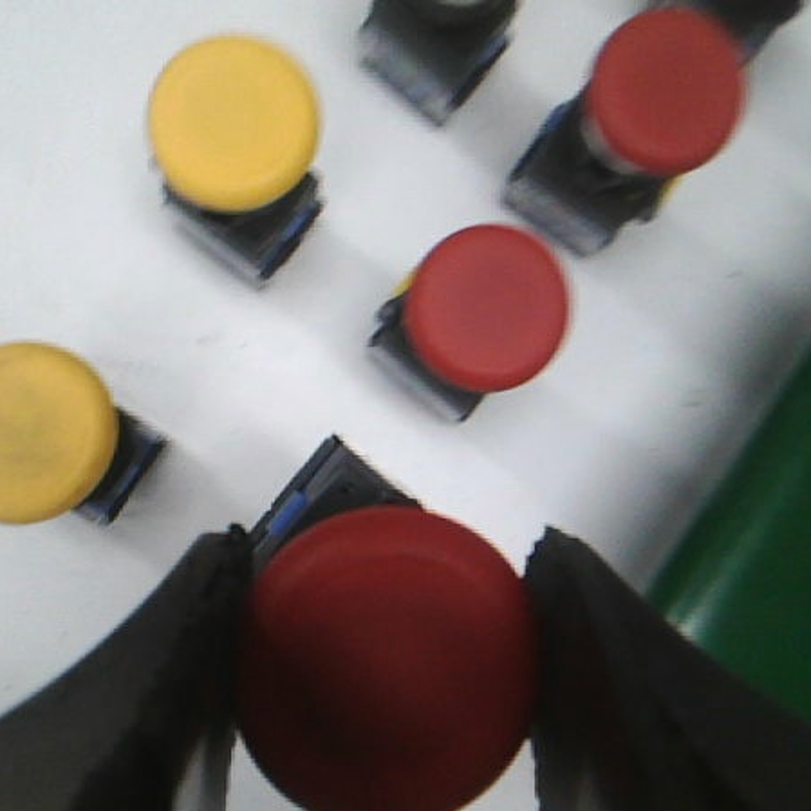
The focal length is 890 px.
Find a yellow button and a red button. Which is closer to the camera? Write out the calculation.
Yellow button: at (24, 423), depth ≈ 18.8 cm
Red button: at (385, 687), depth ≈ 10.3 cm
Comparison: 10.3 < 18.8
Closer to the camera: red button
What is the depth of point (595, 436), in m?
0.28
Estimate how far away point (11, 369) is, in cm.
18.9
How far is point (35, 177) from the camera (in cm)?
26.8
